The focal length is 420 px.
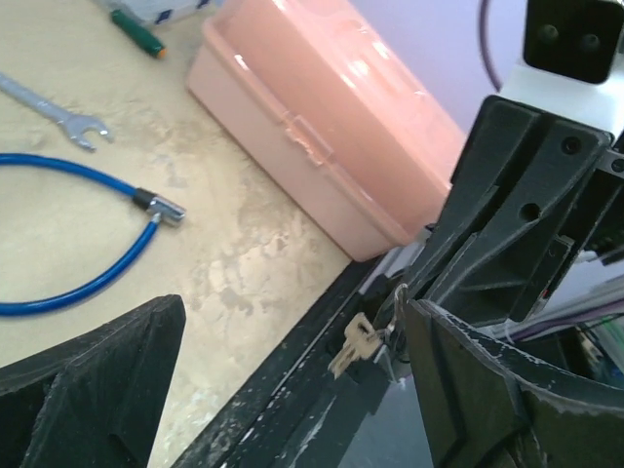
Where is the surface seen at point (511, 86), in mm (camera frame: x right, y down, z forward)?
(98, -73, 205)

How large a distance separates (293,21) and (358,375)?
46.8cm

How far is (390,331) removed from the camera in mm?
181

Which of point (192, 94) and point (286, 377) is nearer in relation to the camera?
point (286, 377)

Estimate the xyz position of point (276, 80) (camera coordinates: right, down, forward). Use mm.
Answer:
(-47, -203, 555)

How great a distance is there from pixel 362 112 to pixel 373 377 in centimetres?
36.5

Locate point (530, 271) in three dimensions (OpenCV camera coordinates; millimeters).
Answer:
(105, 18, 200)

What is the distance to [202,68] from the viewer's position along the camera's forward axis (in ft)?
1.959

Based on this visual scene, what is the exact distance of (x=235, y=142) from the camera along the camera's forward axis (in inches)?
25.89

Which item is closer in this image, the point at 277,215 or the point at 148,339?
the point at 148,339

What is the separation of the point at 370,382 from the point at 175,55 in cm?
58.4

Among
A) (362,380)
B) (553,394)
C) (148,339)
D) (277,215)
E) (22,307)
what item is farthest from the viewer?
(277,215)

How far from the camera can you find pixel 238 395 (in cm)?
46.7

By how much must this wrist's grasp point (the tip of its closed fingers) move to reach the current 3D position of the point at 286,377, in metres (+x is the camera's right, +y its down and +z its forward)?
(-0.025, 0.151, 0.365)

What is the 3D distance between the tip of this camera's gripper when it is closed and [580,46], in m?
0.170

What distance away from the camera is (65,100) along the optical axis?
50.9 centimetres

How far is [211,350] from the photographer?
0.473 metres

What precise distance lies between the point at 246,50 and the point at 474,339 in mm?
537

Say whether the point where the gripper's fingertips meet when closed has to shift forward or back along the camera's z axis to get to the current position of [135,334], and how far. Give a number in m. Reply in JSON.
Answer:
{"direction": "back", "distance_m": 0.040}

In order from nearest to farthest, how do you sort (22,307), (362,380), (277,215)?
(22,307), (362,380), (277,215)

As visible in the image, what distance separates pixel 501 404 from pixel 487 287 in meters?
0.133

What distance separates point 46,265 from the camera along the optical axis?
1.343 ft

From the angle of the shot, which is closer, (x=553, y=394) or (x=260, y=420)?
(x=553, y=394)

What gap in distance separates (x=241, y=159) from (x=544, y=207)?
20.56 inches

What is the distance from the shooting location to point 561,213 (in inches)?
7.44

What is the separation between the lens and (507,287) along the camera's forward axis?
0.677ft

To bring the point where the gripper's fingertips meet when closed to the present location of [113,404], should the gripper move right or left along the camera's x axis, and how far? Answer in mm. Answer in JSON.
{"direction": "left", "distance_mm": 39}
